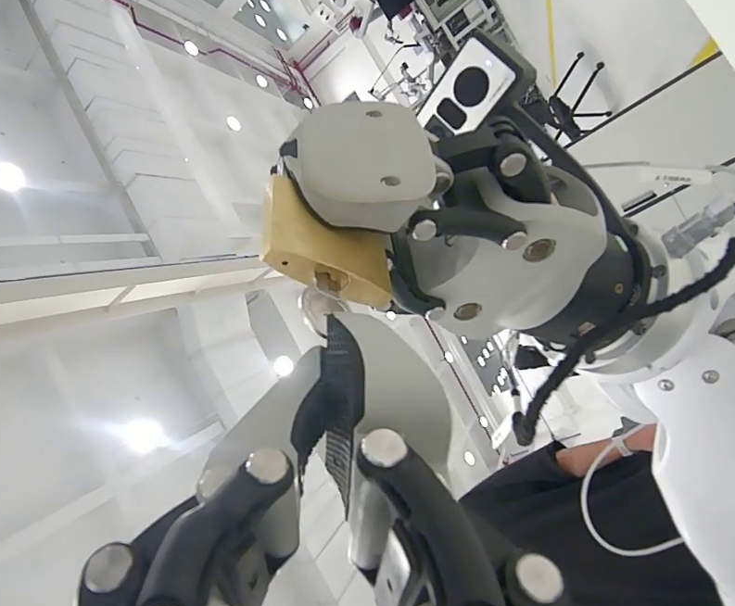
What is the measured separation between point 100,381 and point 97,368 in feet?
0.338

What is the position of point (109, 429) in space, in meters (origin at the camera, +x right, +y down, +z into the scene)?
(-1.834, 0.901, 2.915)

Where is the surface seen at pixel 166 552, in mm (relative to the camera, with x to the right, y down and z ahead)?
(-34, 43, 69)

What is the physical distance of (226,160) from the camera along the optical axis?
547.6 cm

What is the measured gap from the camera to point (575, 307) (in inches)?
9.43

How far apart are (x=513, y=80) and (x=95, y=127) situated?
15.292 feet

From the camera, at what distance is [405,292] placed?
0.204 meters

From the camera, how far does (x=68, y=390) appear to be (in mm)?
2803

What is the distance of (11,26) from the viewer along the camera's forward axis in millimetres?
3984

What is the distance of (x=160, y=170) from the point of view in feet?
13.282

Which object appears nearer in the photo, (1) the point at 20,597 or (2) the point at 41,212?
(1) the point at 20,597

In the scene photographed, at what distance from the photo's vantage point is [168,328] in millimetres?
3699

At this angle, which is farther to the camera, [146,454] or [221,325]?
[221,325]

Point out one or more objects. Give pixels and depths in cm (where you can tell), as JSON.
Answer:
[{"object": "key", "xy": [310, 303]}, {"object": "brass lock", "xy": [319, 248], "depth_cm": 16.5}]

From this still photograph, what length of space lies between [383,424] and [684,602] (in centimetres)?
107.6

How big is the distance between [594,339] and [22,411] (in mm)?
3329

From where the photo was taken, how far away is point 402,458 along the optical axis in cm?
9.4

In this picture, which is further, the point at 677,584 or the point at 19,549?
the point at 19,549
